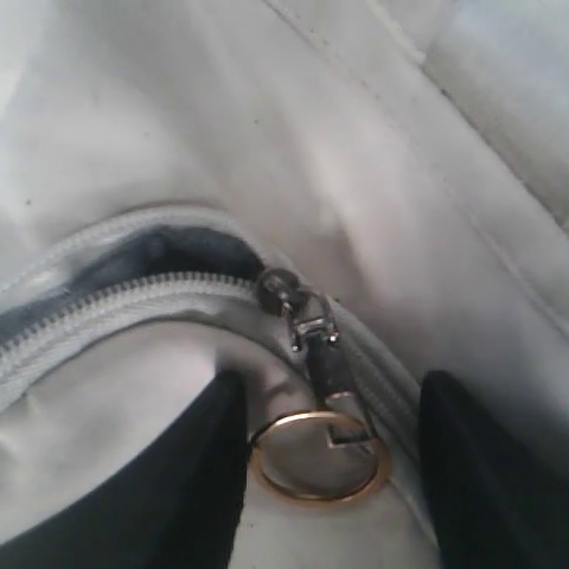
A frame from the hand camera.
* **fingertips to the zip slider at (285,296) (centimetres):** 2.7
